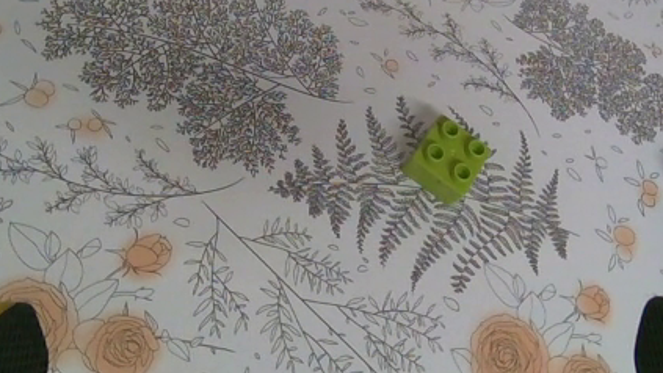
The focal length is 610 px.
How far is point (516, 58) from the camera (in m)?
0.365
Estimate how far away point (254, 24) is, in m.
0.334
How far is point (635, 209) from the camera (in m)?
0.338
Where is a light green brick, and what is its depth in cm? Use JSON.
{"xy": [449, 159], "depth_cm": 30.3}
